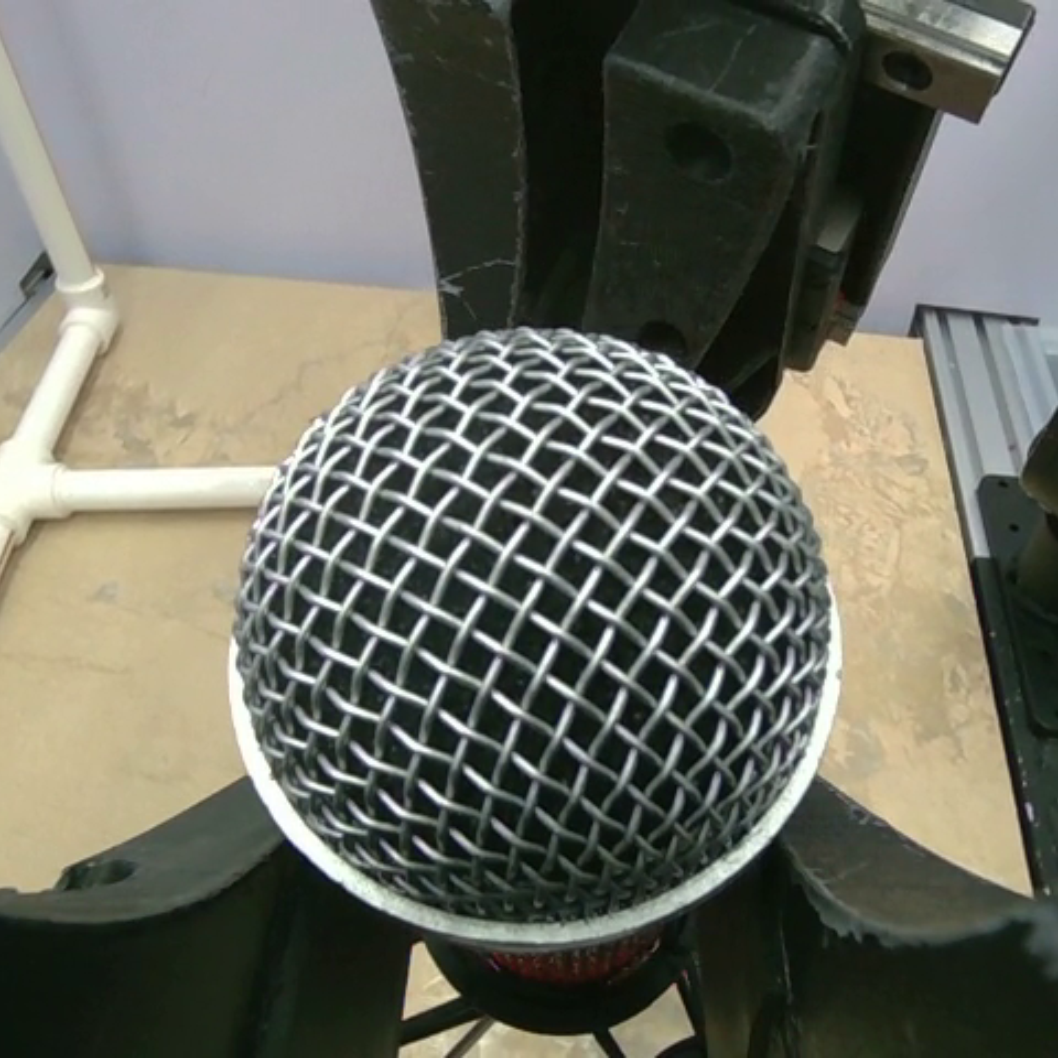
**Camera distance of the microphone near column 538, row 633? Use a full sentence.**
Along the camera's viewing axis, the microphone near column 538, row 633 is 7 centimeters out.

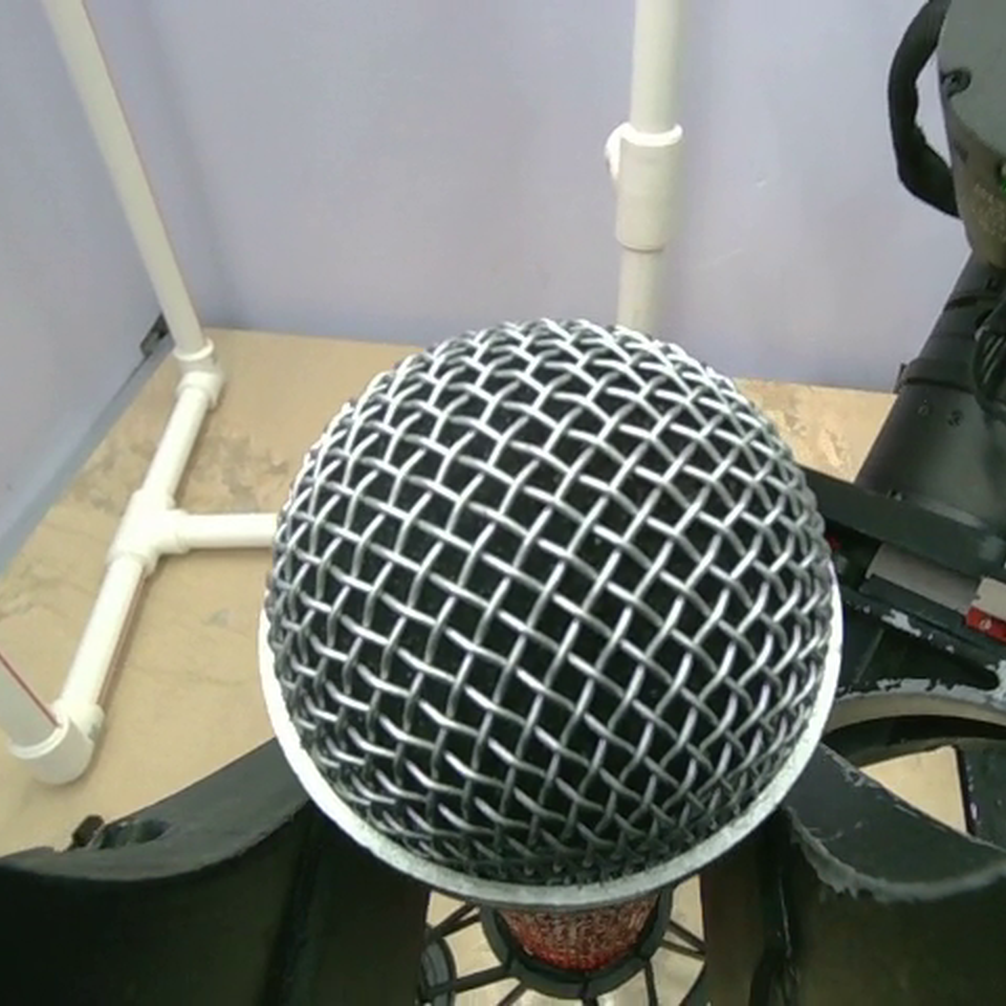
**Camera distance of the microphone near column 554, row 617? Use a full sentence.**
Along the camera's viewing axis, the microphone near column 554, row 617 is 7 centimeters out.

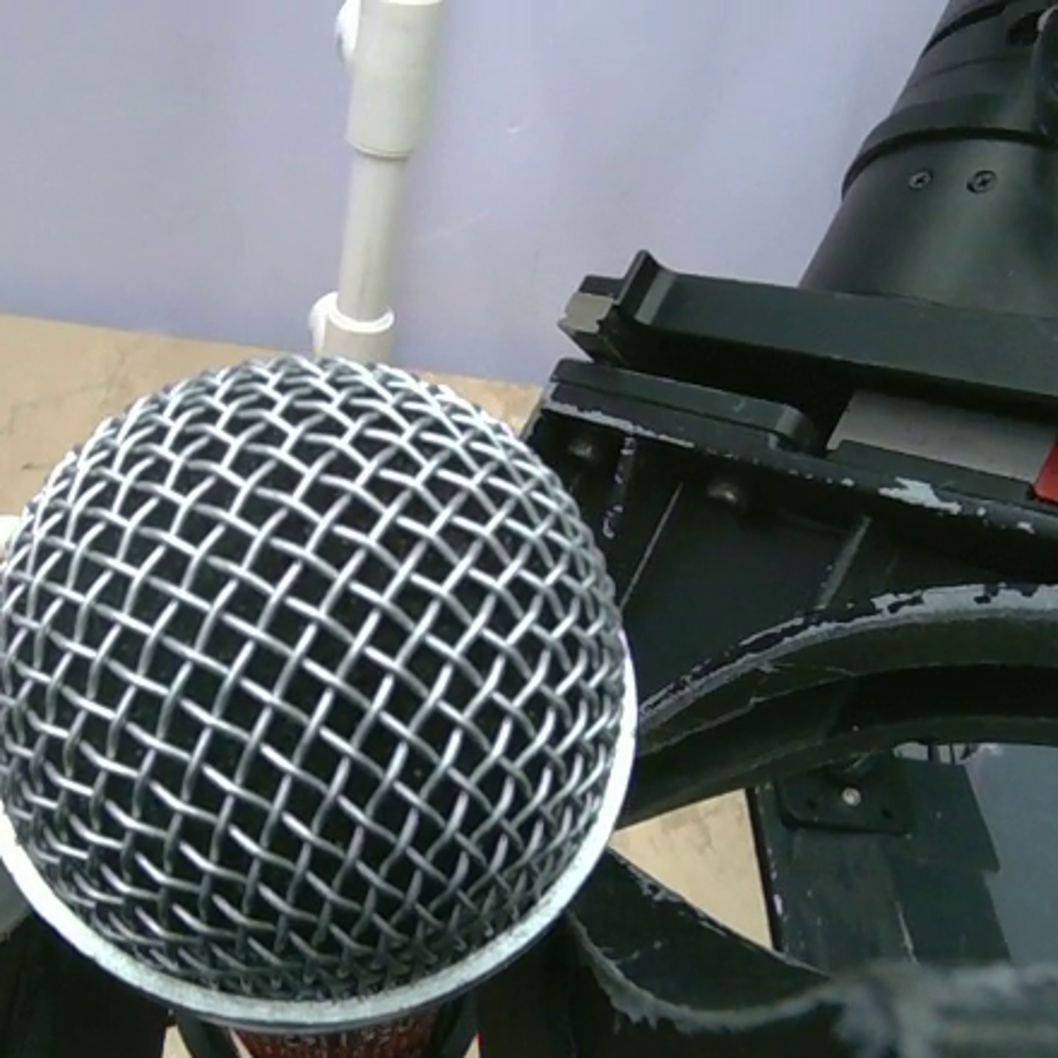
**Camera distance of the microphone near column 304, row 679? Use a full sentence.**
Along the camera's viewing axis, the microphone near column 304, row 679 is 6 centimeters out.

